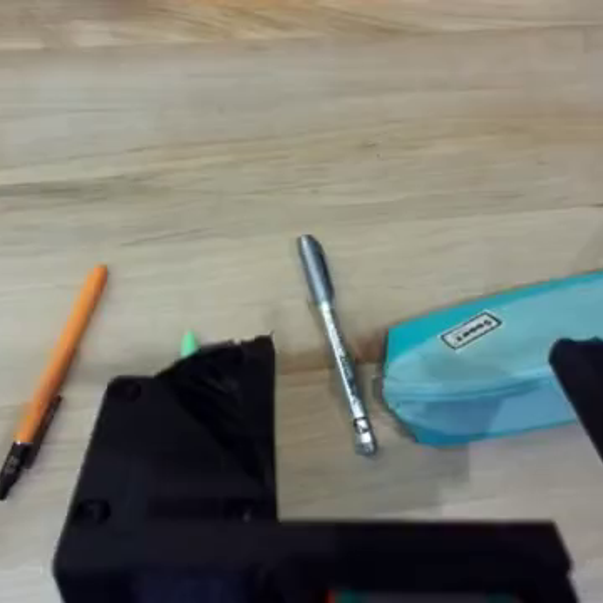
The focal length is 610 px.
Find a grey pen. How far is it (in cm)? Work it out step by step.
Location: (312, 258)
Edge pixels: (306, 234), (366, 454)
Span in the image = sqrt((366 - 306)^2 + (454 - 234)^2) = 228 px
True span: about 14.0 cm
Distance from the camera = focal length * true span / span in the image = 610 * 14.0 / 228 = 37.5 cm
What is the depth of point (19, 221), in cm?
37.8
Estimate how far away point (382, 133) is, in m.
0.41
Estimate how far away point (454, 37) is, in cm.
43.3
